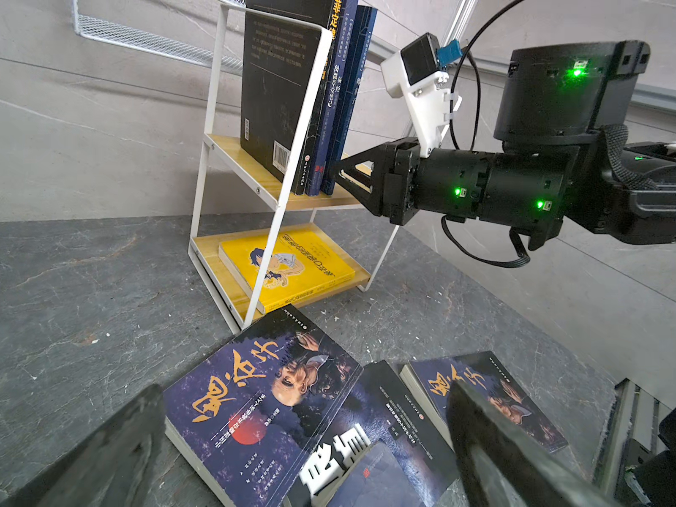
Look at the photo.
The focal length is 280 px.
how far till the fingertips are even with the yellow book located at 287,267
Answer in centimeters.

35.1

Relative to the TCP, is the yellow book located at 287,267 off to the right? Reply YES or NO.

NO.

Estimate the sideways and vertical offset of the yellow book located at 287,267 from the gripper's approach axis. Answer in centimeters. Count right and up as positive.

[-3.3, -16.4]

